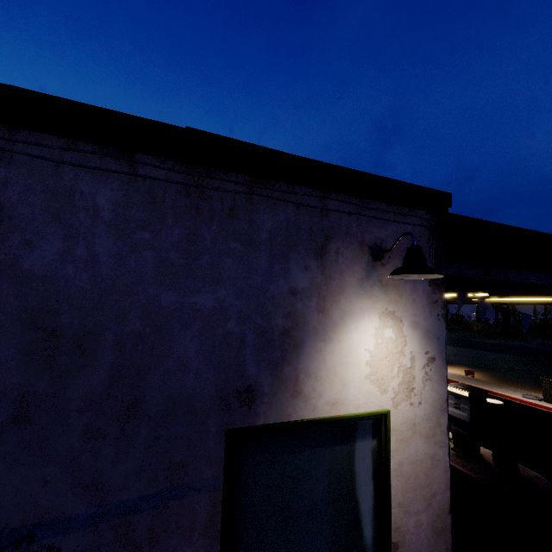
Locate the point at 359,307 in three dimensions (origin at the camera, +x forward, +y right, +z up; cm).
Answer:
(291, 88, -33)

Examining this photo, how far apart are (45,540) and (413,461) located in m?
3.26

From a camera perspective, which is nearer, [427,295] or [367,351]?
[367,351]

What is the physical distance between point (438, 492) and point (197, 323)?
3.29 metres

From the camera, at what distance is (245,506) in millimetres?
2383

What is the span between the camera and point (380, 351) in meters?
2.96

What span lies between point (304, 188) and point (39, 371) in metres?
2.63

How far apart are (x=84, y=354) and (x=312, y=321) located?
1.90 metres

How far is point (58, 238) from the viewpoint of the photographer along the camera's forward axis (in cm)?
202

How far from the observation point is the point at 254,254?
8.36 ft

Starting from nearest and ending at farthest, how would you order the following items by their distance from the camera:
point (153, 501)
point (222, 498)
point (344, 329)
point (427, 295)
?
point (153, 501)
point (222, 498)
point (344, 329)
point (427, 295)

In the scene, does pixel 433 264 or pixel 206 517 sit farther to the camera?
pixel 433 264

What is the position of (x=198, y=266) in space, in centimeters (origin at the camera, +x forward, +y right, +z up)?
(236, -66, 8)

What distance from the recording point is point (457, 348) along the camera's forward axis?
971 inches

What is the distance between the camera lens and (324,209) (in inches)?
112

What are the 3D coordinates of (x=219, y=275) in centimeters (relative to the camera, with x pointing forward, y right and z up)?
(242, -49, 0)

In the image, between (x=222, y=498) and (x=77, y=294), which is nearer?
(x=77, y=294)

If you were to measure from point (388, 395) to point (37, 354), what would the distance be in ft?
10.3

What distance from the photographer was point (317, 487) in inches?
104

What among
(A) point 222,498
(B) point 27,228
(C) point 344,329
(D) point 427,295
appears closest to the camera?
(B) point 27,228

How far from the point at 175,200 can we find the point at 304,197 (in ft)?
4.03

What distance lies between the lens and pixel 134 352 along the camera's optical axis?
2133 mm

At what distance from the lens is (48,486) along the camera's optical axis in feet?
6.18
